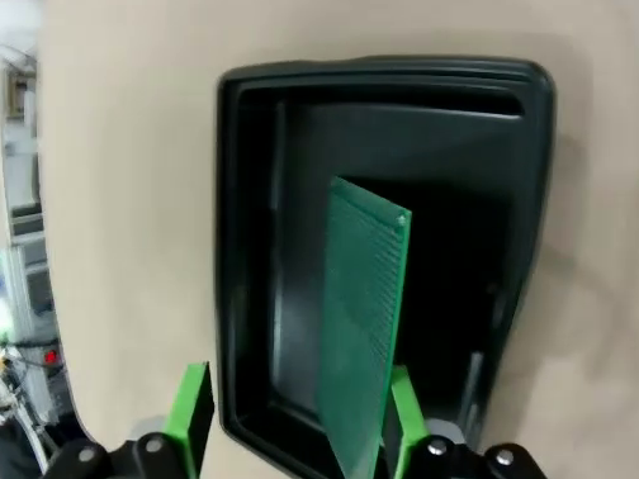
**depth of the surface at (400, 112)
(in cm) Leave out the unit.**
17.2

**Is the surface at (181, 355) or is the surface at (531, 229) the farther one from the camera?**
surface at (181, 355)

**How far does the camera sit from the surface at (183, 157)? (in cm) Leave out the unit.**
26.5

